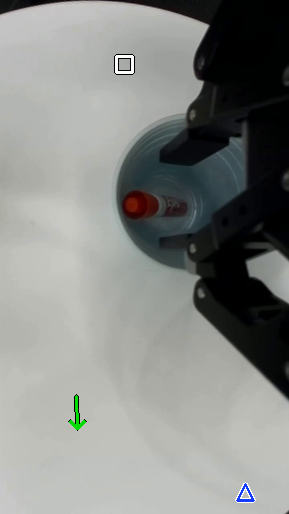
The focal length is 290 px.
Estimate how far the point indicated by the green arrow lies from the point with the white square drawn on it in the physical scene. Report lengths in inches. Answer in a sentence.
My estimate is 14.4 inches.
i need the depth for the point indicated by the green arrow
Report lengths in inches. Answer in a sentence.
It's roughly 11.8 inches from the lens.
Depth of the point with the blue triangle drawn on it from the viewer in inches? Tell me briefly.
Around 12.8 inches.
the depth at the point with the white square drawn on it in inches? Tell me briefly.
Depth: 11.4 inches.
